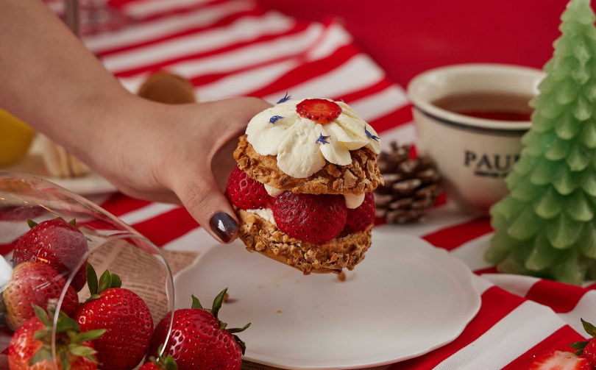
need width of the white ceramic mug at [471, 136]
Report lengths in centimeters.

Approximately 9.4 cm.

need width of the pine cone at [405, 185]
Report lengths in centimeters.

Approximately 4.1 cm.

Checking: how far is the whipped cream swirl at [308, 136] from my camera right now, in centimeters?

42.5 cm or so.

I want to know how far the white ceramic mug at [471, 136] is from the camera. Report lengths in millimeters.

About 569 mm from the camera.

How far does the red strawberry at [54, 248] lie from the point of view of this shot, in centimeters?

I'd say 37.9 cm.

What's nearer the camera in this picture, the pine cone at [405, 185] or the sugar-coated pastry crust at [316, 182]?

It looks like the sugar-coated pastry crust is nearer.

